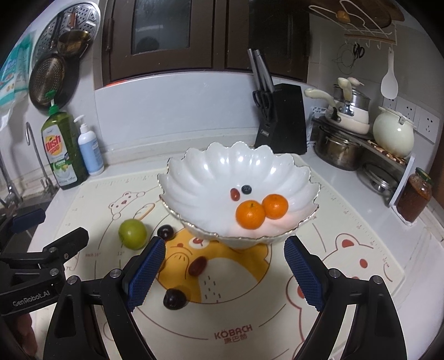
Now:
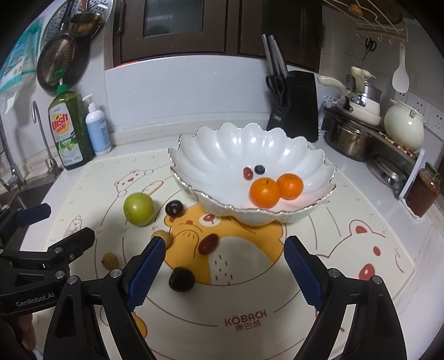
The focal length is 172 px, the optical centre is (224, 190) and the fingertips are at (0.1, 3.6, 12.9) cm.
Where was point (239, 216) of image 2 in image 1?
[224, 242]
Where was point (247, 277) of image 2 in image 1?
[234, 295]
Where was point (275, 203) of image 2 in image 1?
[260, 224]
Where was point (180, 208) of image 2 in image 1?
[170, 232]
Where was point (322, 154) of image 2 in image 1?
[308, 171]
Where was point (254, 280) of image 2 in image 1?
[241, 298]
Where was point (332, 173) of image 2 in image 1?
[316, 192]
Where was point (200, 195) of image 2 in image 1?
[186, 225]
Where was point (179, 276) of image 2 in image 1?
[172, 296]
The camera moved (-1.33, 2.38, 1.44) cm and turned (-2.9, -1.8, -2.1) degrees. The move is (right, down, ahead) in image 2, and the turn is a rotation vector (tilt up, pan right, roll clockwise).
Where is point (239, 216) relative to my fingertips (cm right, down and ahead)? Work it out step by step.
Same point in image 1: (224, 242)
Lens distortion: small
Without the rotation = (224, 242) rotated by (2.9, 1.8, 2.1) degrees = (228, 233)
Disparity in y = 233 - 216 = 17 px
Pixels from centre = 233 - 190 = 43 px
Depth = (focal length * move down - pixels from centre * move ahead) / disparity = (172 * 2.38 - 43 * 1.44) / 17 = (409.36 - 61.92) / 17 = 347.44 / 17 = 20.4 cm
Right of the camera = (x - centre x) * depth / focal length = (239 - 224) * 20.4 / 172 = 1.8 cm
Down from the camera = (y - centre y) * depth / focal length = (216 - 190) * 20.4 / 172 = 3.1 cm
From the fingertips = (right, down, depth) - fingertips = (1.8, 3.1, 20.4) - (0.1, 3.6, 12.9) = (1.7, -0.5, 7.5) cm
Would closing now pinch that exact spot? no
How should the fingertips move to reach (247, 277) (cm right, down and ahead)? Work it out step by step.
Same point in image 1: (234, 295)
Lens distortion: too large to triangulate
Estimated depth: about 18.2 cm
Right of the camera: about 2.8 cm
Down from the camera: about 10.2 cm
From the fingertips = (right, down, depth) - fingertips = (2.8, 10.2, 18.2) - (0.1, 3.6, 12.9) = (2.7, 6.6, 5.3) cm
Would closing now pinch that exact spot? no
